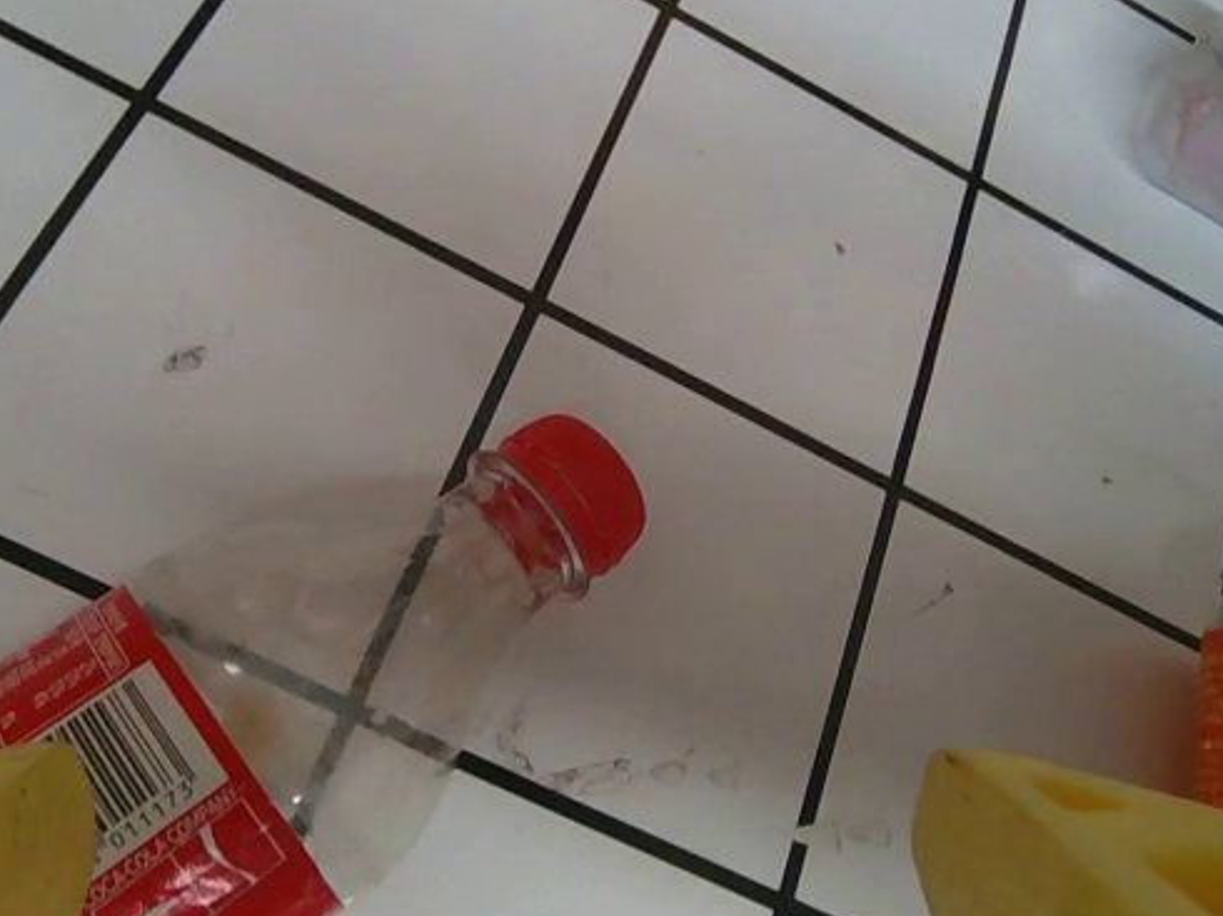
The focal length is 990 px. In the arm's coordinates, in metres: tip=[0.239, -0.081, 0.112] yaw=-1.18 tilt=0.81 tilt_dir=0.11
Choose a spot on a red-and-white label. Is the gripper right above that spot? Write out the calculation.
Red-and-white label: pixel (208, 884)
Spot straight below the gripper: (344, 773)
Error right in the image ≈ -0.025 m
Error up in the image ≈ -0.013 m
Image right, in the arm's axes = (cos(yaw), sin(yaw)) = (cos(-1.18), sin(-1.18)) = (0.381, -0.925)
Image up, in the arm's axes = (-sin(yaw), cos(yaw)) = (0.925, 0.381)
Move = error right * image right + error up * image up = -0.025 * (0.381, -0.925) + (-0.013) * (0.925, 0.381) = (-0.022, 0.018) m
New position = tip + move = (0.239, -0.081) + (-0.022, 0.018) = (0.217, -0.063) m
Distance to move = sqrt((-0.022)^2 + 0.018^2) = 0.028 m
Lined up (within 0.02 m)? 0.028 >= 0.02, so no
